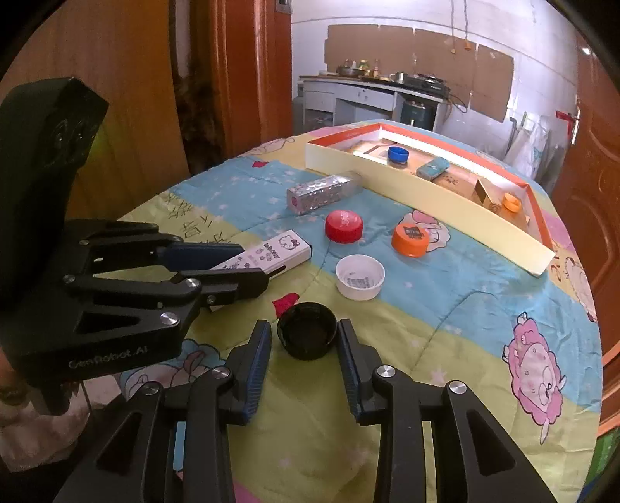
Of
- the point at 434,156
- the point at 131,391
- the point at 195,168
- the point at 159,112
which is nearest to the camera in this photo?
the point at 131,391

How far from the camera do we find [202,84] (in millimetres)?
250

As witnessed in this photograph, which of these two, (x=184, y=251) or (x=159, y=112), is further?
(x=159, y=112)

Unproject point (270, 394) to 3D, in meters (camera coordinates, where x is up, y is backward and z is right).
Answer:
(-0.062, -0.102, -0.017)

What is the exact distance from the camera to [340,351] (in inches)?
4.12

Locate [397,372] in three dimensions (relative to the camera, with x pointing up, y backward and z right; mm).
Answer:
(-39, -75, 33)

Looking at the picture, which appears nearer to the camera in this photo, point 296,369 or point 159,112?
point 296,369

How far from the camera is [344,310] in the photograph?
13.7 cm

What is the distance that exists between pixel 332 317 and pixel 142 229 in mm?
131

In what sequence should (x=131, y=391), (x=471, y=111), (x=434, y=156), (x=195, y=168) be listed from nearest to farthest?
(x=131, y=391)
(x=195, y=168)
(x=434, y=156)
(x=471, y=111)

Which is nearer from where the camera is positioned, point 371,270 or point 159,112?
point 371,270

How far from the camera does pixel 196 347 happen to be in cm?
11.9

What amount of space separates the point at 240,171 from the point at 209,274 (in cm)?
20.2

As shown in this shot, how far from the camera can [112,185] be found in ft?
0.669

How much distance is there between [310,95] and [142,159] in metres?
2.011

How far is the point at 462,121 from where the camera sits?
1.400 meters

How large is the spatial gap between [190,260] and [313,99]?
7.001ft

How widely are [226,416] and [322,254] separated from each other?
12.9 centimetres

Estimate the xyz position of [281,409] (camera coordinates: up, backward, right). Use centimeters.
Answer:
(-6.8, -9.7, -1.1)

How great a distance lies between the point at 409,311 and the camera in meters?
0.135

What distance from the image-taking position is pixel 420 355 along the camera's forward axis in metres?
0.114

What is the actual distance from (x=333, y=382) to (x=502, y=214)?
0.287 meters

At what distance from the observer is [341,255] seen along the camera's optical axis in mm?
171
